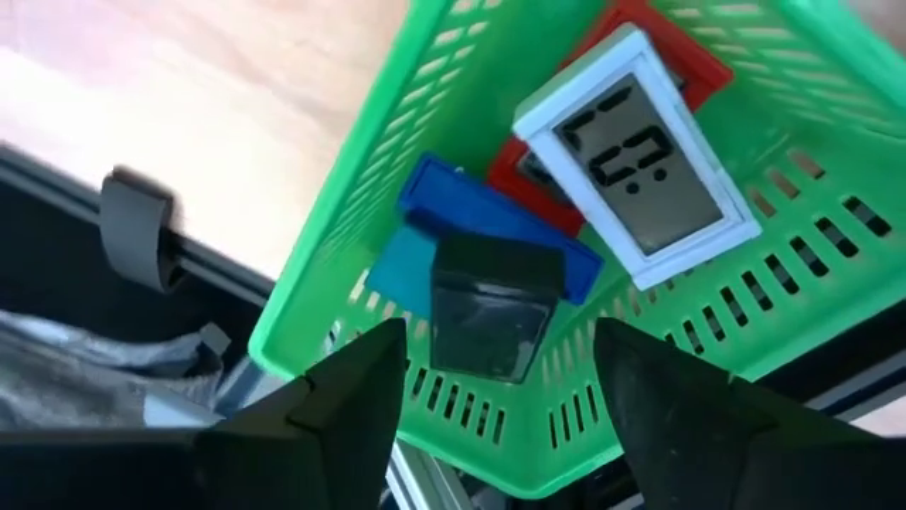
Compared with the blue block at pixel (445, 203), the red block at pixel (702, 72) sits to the right in the photo.
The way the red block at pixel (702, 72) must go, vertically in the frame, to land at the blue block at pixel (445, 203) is down.
